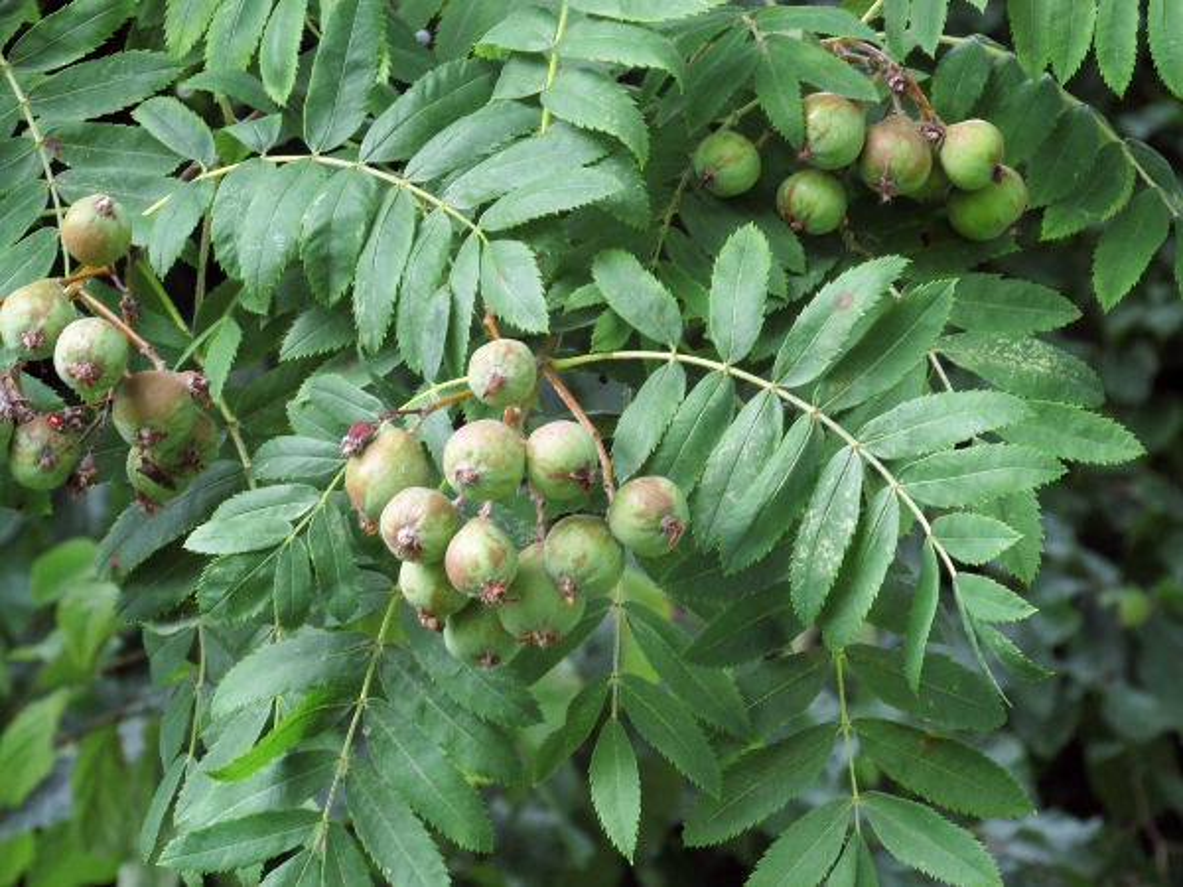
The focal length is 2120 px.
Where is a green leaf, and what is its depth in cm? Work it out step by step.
Position in the image: (825, 533)
Edge pixels: (801, 619), (850, 448)
Span in pixels = sqrt((850 - 801)**2 + (619 - 448)**2) = 178 px
Actual span ~ 4.5 cm
Depth = focal length * actual span / span in pixels = 2120 * 4.5 / 178 = 53.6 cm
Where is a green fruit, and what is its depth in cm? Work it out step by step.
Position in the image: (539, 604)
Edge pixels: (521, 552), (553, 643)
Span in pixels = sqrt((553 - 521)**2 + (643 - 552)**2) = 96 px
Actual span ~ 2.4 cm
Depth = focal length * actual span / span in pixels = 2120 * 2.4 / 96 = 53.0 cm
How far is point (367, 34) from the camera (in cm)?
59.4
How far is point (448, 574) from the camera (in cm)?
52.2
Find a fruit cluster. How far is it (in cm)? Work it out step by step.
Position in the image: (480, 548)
Edge pixels: (346, 470), (665, 552)
Span in pixels = sqrt((665 - 346)**2 + (552 - 470)**2) = 329 px
Actual span ~ 8.2 cm
Depth = focal length * actual span / span in pixels = 2120 * 8.2 / 329 = 52.8 cm
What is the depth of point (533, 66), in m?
0.59
